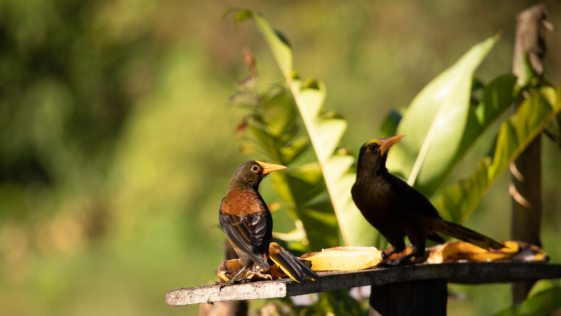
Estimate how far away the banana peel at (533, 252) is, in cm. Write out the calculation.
Endpoints: (512, 257), (549, 260)
True span ≈ 5.6 cm
Span in the image = √((549 - 512)² + (260 - 257)²) = 37 px
Focal length ≈ 7610 px
Distance = focal length · true span / span in the image = 7610 · 5.6 / 37 = 1151.8 cm
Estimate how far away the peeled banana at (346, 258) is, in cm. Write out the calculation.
Endpoints: (300, 257), (381, 256)
True span ≈ 12.2 cm
Span in the image = √((381 - 300)² + (257 - 256)²) = 81 px
Distance = focal length · true span / span in the image = 7610 · 12.2 / 81 = 1146.2 cm
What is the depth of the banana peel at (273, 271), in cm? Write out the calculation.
Endpoints: (217, 268), (311, 266)
True span ≈ 13.9 cm
Span in the image = √((311 - 217)² + (268 - 266)²) = 94 px
Distance = focal length · true span / span in the image = 7610 · 13.9 / 94 = 1125.3 cm
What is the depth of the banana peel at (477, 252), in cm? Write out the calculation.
Endpoints: (430, 253), (519, 248)
True span ≈ 13.6 cm
Span in the image = √((519 - 430)² + (253 - 248)²) = 89 px
Distance = focal length · true span / span in the image = 7610 · 13.6 / 89 = 1162.9 cm
